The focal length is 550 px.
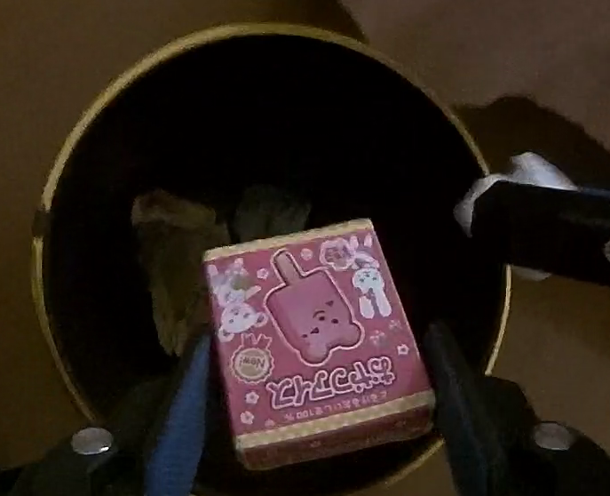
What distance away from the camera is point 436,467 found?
0.625 m

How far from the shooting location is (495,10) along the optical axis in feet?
1.231

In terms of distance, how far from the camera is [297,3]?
0.619m

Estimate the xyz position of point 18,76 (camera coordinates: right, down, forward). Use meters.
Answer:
(-0.313, -0.181, 0.519)

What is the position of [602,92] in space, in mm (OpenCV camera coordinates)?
(234, -119, 376)

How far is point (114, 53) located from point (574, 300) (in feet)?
2.155

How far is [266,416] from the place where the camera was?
107 millimetres

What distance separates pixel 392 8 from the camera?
0.442m

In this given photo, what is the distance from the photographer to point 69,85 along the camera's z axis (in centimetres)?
53.7

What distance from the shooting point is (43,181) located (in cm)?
52.5

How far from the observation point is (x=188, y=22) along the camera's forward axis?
1.900 feet

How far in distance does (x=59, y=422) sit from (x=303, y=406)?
1.652ft

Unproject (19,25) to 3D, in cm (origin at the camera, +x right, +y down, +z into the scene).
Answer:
(-32.1, -24.2, 52.0)

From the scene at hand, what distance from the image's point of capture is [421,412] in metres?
0.105

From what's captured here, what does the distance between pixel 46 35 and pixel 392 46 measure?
0.374 metres
